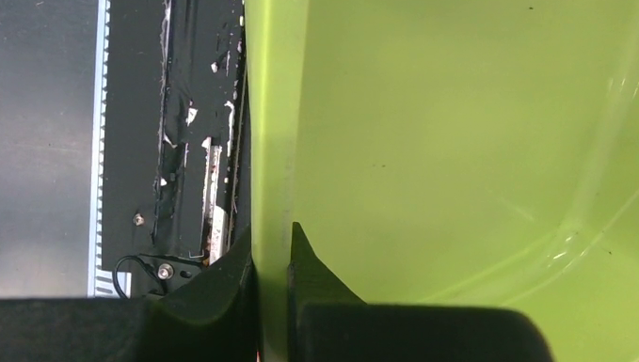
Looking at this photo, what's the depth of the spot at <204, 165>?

I'd estimate 33.7 centimetres.

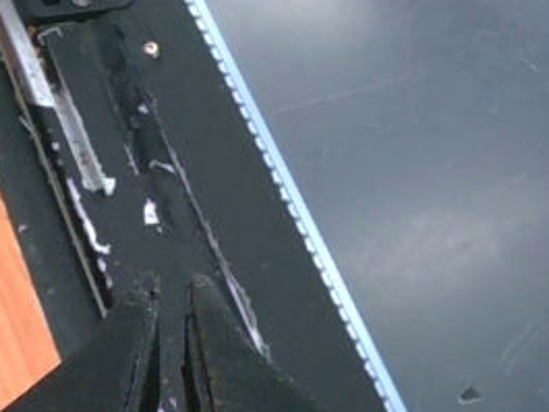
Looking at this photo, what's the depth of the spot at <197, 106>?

I'd estimate 48.1 centimetres.

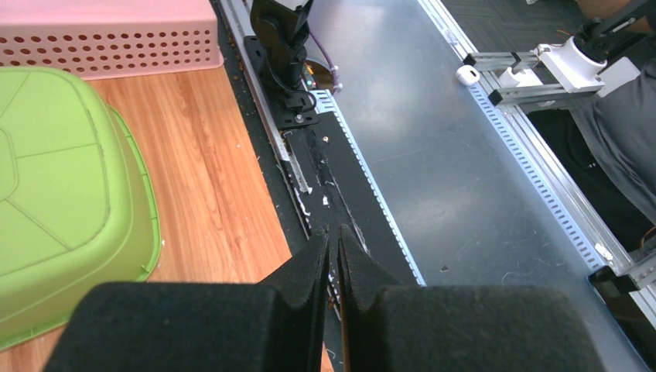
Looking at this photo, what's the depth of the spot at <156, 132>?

I'd estimate 40.9 centimetres.

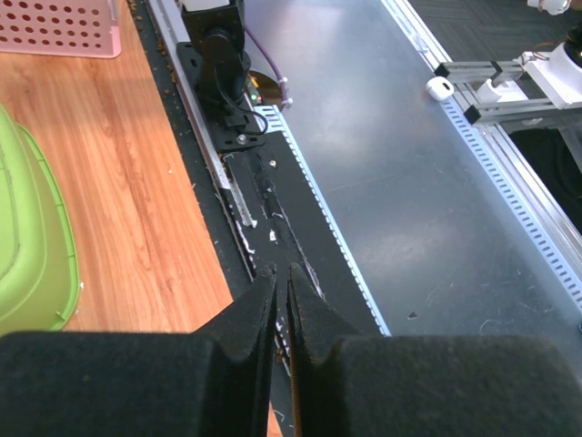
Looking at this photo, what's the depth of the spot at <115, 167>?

I'd estimate 41.6 centimetres.

